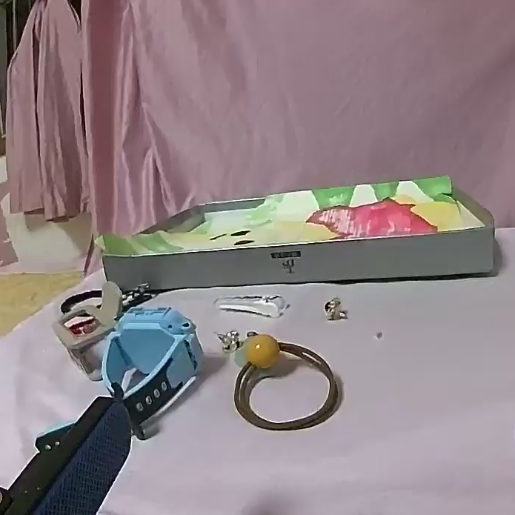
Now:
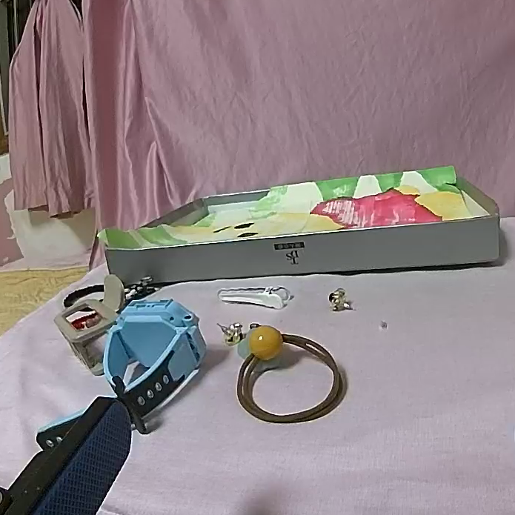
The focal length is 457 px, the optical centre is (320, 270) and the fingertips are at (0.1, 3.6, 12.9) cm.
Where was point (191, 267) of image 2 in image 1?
[188, 275]
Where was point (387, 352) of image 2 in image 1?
[383, 361]
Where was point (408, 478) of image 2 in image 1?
[402, 486]
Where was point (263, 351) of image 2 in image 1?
[260, 359]
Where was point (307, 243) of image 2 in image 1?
[303, 252]
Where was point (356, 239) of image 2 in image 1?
[351, 249]
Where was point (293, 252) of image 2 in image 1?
[289, 261]
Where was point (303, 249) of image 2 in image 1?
[299, 258]
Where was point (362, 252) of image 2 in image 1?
[358, 261]
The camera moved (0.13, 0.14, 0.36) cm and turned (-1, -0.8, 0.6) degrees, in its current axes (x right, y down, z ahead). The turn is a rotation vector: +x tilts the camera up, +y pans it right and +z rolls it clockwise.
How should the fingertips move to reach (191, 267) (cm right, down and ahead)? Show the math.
Same point in image 1: (188, 275)
Lens distortion: small
Without the rotation = (188, 275) rotated by (1, 0.8, -0.6) degrees = (195, 268)
Parallax in x = 195 - 191 = 4 px, too small to triangulate
Depth ≈ 37.1 cm
Right of the camera ≈ -10.8 cm
Down from the camera ≈ -0.2 cm
From the fingertips = (right, down, depth) - fingertips = (-10.8, -0.2, 37.1) - (0.1, 3.6, 12.9) = (-10.9, -3.8, 24.2) cm
Would closing now pinch that exact spot? no
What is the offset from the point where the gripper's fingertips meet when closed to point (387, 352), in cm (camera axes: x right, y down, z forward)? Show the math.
Same point in image 1: (383, 361)
Lens distortion: small
Without the rotation = (383, 361) rotated by (1, 0.8, -0.6) degrees = (390, 352)
Parallax in x = 390 - 387 = 3 px, too small to triangulate
Depth ≈ 24.4 cm
Right of the camera = (x - centre x) · depth / focal length = (387 - 320) · 24.4 / 457 = 3.6 cm
Down from the camera = (y - centre y) · depth / focal length = (352 - 270) · 24.4 / 457 = 4.4 cm
From the fingertips = (right, down, depth) - fingertips = (3.6, 4.4, 24.4) - (0.1, 3.6, 12.9) = (3.5, 0.8, 11.5) cm
Would closing now pinch that exact spot? no
